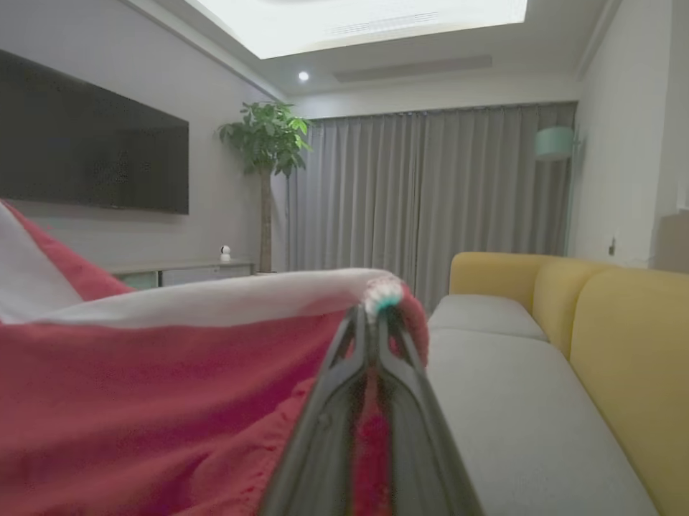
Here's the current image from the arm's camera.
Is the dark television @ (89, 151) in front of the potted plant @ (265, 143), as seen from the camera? Yep
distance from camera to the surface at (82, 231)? The surface at (82, 231) sits about 2.26 m away.
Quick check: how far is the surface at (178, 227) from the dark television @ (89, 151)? They're about 0.83 m apart.
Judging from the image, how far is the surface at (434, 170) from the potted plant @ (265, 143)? Close to 1.67 m.
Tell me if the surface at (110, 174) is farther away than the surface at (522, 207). Nope
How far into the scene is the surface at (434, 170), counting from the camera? I'd estimate 3.66 m.
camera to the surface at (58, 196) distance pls Looks like 2.04 m.
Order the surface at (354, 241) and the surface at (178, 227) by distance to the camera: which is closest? The surface at (178, 227), by the look of it.
